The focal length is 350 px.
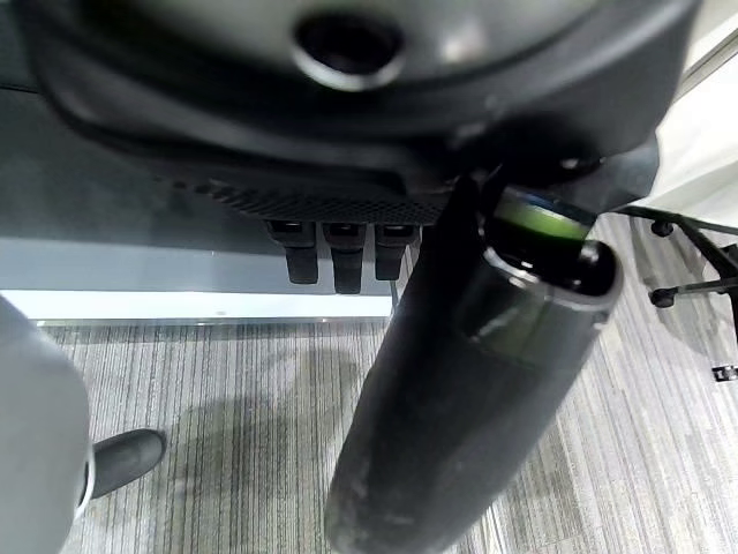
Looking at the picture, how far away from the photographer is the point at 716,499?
33.50 inches

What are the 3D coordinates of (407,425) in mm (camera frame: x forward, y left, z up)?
(80, -5, -31)

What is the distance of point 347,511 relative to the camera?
0.102 m

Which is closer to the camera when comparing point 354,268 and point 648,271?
point 354,268

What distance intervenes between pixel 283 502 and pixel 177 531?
15.8 cm

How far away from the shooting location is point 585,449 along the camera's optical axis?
2.640ft

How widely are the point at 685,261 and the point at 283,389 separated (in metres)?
1.323

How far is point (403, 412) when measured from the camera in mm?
80

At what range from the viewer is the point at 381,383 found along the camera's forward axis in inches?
3.41

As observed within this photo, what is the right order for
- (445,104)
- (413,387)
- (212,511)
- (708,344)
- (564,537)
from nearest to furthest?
(445,104)
(413,387)
(212,511)
(564,537)
(708,344)

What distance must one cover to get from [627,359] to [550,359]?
108.0 cm

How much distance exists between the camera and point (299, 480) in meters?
0.616

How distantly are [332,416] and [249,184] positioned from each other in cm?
67.1

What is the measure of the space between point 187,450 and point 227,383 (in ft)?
0.389

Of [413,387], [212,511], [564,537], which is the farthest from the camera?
[564,537]

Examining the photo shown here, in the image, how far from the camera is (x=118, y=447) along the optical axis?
481 millimetres

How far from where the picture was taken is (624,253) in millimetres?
1084

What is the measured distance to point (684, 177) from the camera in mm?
1023

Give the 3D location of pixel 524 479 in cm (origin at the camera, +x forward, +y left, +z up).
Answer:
(73.9, -29.3, -39.8)

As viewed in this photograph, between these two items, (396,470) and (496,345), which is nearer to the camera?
(496,345)

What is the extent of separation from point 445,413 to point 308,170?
0.179 ft

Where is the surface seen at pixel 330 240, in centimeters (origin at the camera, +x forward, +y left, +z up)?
(13.3, 2.1, 1.9)

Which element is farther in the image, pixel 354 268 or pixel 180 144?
pixel 354 268
